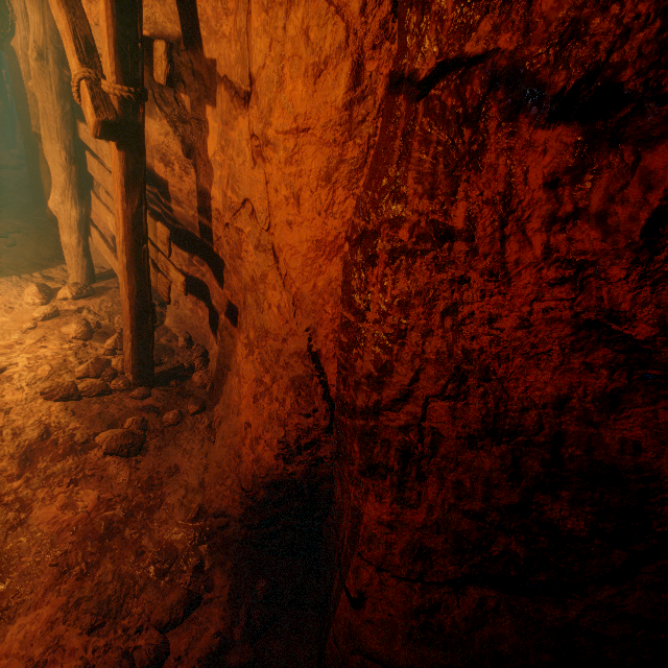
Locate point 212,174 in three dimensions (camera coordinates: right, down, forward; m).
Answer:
(-1.11, -1.46, 3.06)

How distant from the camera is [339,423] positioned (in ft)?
6.76

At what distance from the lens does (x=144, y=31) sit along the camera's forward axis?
2.71 m

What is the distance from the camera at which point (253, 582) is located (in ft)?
8.72

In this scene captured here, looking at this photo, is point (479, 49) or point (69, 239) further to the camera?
point (69, 239)

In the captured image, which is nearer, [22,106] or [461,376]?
[461,376]

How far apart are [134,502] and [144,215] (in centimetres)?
255

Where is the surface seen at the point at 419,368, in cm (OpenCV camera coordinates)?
(38, 16, 151)

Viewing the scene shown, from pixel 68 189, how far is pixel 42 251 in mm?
2194

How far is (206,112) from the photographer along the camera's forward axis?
110 inches

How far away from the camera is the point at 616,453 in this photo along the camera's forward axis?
1120 millimetres

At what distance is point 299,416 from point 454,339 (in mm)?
1308

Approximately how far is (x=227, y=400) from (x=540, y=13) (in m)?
3.45

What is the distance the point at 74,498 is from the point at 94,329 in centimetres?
257

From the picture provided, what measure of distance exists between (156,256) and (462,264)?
298 centimetres

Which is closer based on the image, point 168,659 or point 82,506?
point 168,659

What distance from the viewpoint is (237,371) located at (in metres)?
3.31

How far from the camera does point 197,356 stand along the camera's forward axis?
468 centimetres

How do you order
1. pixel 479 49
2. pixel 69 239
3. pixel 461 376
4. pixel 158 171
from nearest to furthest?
pixel 479 49, pixel 461 376, pixel 158 171, pixel 69 239

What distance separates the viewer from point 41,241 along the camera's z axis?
6.11 metres

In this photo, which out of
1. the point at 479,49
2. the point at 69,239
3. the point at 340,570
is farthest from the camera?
the point at 69,239

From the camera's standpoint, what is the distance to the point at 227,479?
2844mm

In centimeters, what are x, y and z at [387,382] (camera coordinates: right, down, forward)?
(26, 23, 161)
